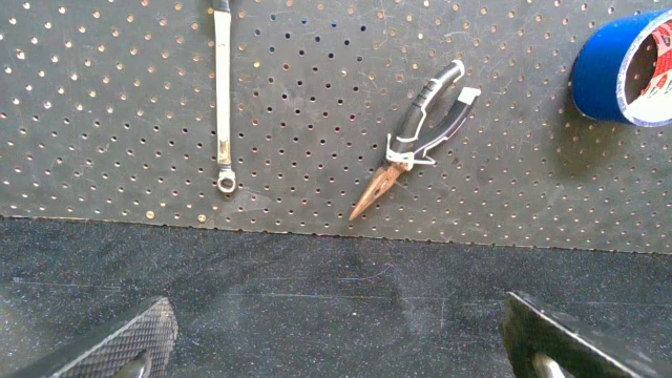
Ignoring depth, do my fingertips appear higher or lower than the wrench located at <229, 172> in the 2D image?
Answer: Lower.
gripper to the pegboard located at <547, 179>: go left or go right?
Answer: Right.
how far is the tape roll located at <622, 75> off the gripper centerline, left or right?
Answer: Right 23.1 cm.
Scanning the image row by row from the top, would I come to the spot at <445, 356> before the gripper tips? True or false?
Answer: False.
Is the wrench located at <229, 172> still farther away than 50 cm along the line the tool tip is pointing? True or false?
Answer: False.
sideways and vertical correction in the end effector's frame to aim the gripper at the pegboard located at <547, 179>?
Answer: Right 22.9 cm and down 7.7 cm.
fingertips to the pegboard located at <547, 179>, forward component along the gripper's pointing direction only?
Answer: 26.9 cm.
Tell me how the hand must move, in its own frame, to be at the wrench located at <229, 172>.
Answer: Left 10.7 cm, down 6.0 cm and forward 23.8 cm.
